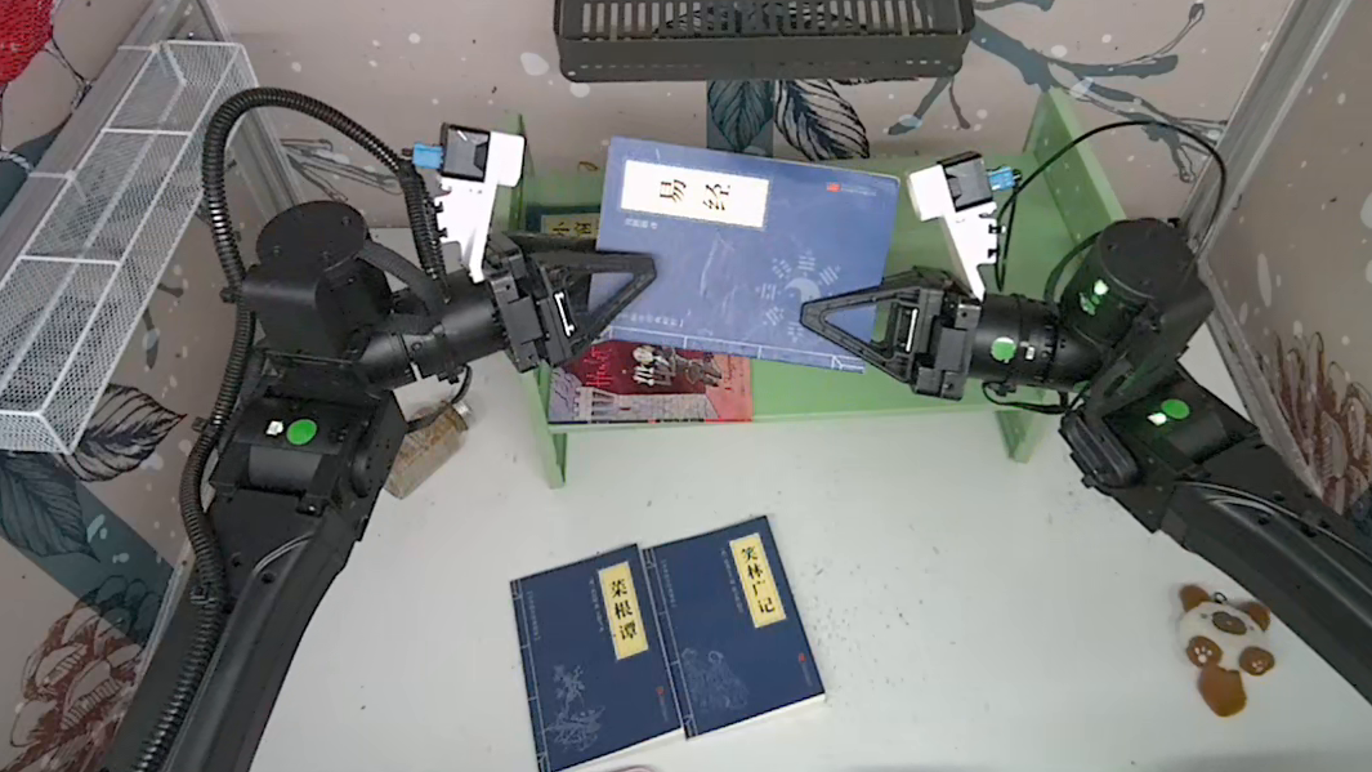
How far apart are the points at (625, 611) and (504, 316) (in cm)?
44.1
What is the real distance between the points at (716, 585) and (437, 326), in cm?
47.2
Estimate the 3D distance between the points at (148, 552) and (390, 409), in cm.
60.3
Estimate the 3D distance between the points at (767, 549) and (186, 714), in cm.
59.1
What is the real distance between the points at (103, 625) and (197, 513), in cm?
53.8
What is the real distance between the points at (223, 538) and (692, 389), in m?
0.51
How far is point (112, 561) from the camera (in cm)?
89.1
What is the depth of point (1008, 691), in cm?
85.7
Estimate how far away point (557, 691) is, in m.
0.85
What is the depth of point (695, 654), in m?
0.87
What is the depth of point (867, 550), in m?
0.94
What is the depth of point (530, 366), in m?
0.56
